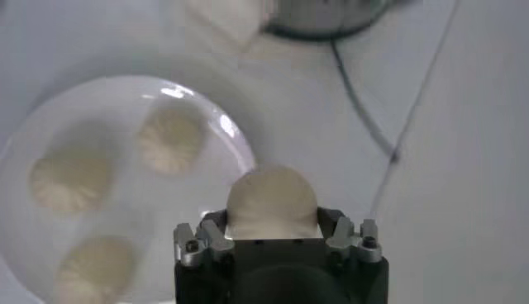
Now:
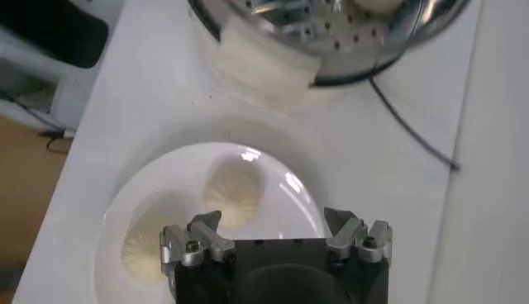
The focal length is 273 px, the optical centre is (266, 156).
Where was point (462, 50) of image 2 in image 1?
[426, 46]
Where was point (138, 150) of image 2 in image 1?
[68, 69]
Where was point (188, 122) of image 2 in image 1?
[133, 50]
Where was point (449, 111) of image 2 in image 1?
[401, 102]
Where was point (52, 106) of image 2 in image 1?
out of view
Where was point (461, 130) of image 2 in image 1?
[408, 122]
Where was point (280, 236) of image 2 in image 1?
[214, 190]
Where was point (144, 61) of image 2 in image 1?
out of view
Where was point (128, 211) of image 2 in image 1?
[45, 134]
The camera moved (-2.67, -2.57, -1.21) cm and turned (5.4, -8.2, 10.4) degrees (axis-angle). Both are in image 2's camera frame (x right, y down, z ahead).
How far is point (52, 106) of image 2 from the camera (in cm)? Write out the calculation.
Match in image 1: out of view, so can't triangulate
Estimated depth ≈ 84.5 cm
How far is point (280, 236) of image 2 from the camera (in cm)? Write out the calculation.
Match in image 1: (214, 190)
Lens distortion: small
Corrected for the turn = (214, 190) rotated by (-5.4, 8.2, -10.4) degrees = (262, 221)
Parallax in x = 262 - 280 = -18 px
Pixels from centre = 262 - 266 = -4 px
Depth = (focal length * move right - pixels from centre * move ahead) / parallax = (273 * (-2.67) - (-4) * (-1.21)) / (-18) = (-728.91 - 4.84) / (-18) = -733.75 / (-18) = 40.8 cm
